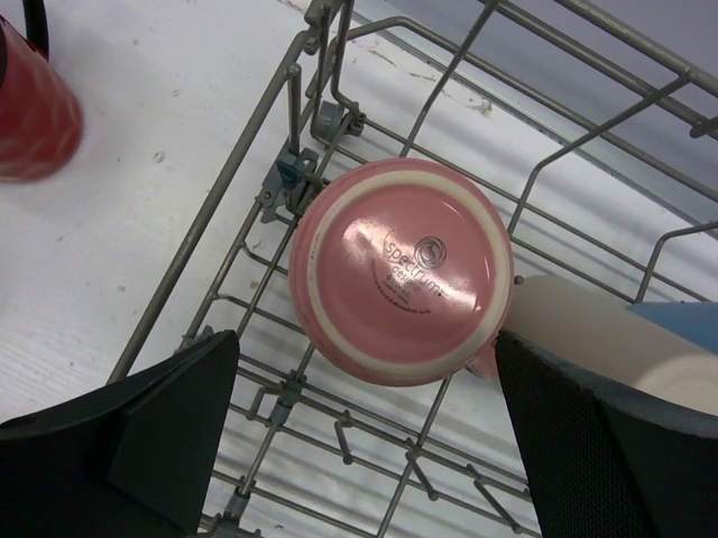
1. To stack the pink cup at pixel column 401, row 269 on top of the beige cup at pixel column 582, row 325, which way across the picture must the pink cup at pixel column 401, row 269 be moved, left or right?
right
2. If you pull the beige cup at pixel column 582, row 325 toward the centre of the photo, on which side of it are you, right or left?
left
